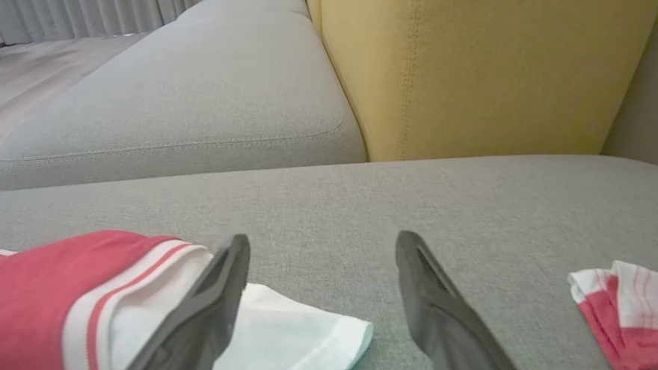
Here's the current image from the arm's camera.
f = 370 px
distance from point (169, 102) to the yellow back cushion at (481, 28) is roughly 43.8 cm
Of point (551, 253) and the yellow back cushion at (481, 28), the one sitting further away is the yellow back cushion at (481, 28).
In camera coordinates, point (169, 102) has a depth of 56.7 cm.
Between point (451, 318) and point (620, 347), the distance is 15.4 cm.
